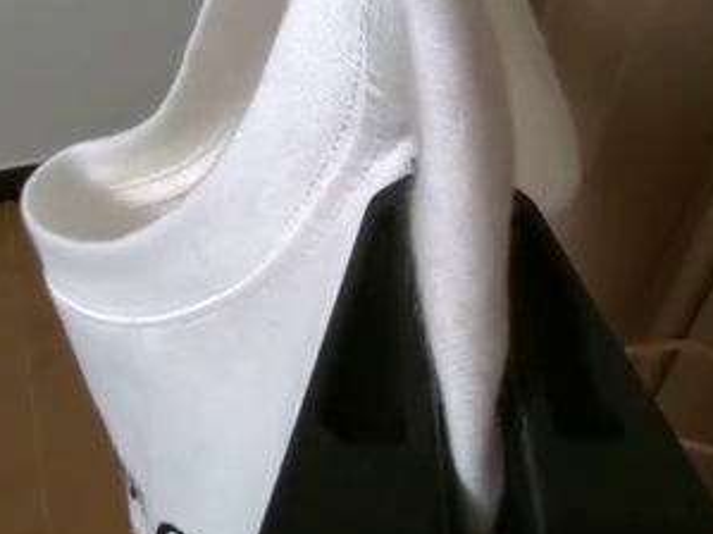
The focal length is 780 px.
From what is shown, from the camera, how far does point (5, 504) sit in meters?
1.269

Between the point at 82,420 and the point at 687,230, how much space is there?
106.5 cm

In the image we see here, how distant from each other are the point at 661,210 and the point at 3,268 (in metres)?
1.319

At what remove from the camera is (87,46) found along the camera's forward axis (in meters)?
1.577

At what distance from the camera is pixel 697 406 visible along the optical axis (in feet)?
2.901

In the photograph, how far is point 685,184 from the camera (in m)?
0.778

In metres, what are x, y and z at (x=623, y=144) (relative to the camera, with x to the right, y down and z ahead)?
(0.298, -0.136, 0.833)

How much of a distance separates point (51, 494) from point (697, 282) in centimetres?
104.9

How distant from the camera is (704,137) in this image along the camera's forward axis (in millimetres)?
734

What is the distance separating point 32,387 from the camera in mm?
1423

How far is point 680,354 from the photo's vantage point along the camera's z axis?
2.871 feet

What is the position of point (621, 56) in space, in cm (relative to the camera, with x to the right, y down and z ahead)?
(28.1, -22.3, 78.7)

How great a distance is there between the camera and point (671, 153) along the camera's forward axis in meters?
0.779

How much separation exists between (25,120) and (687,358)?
139.0 centimetres

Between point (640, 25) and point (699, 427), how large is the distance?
47.0cm

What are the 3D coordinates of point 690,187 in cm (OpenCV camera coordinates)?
(34.6, -8.3, 77.3)

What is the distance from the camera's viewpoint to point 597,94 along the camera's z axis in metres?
0.834
